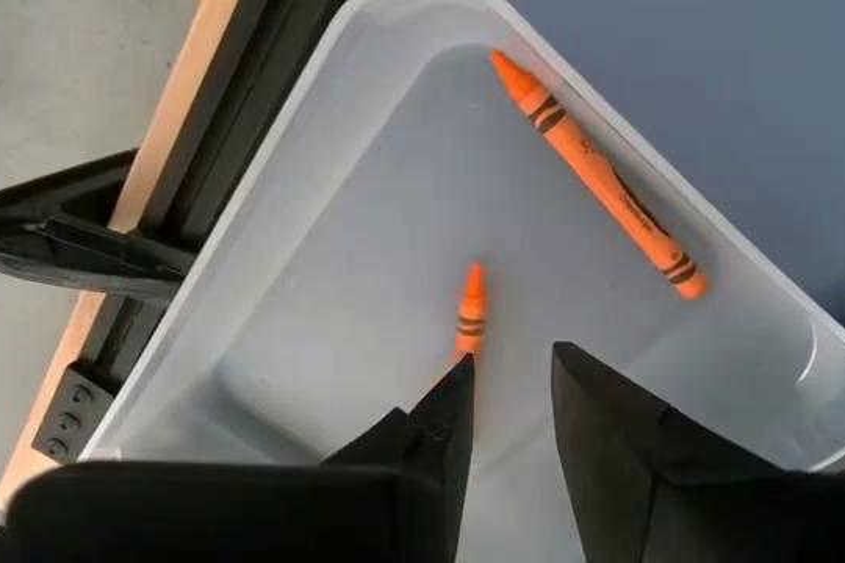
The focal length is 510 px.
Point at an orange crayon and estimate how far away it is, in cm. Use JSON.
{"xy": [529, 94], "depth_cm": 13.6}
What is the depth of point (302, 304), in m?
0.183
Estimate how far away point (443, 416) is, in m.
0.072
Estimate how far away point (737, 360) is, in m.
0.166
